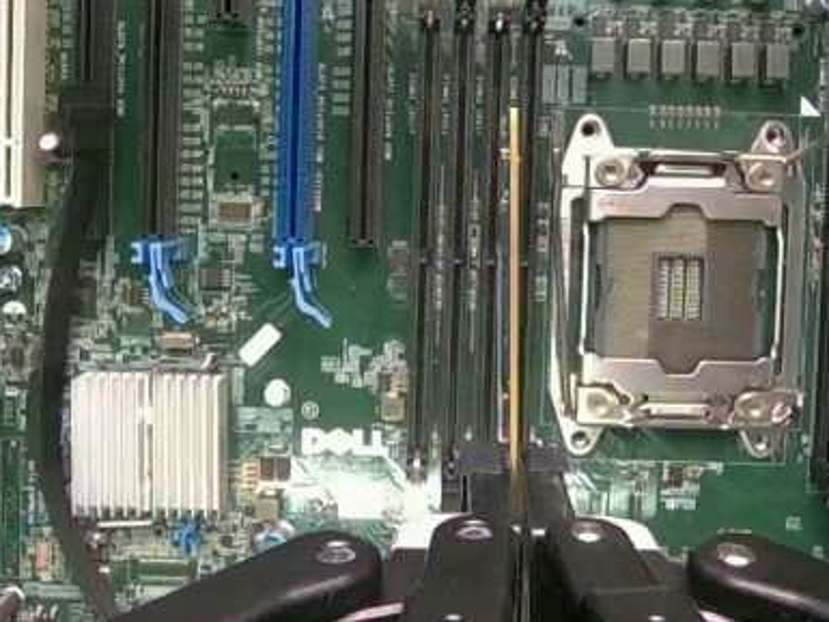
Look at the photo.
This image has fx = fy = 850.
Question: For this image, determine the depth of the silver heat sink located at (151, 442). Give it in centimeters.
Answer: 25.2 cm

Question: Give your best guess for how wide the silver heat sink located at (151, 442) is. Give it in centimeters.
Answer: 4.6 cm

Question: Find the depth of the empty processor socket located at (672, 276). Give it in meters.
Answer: 0.257 m

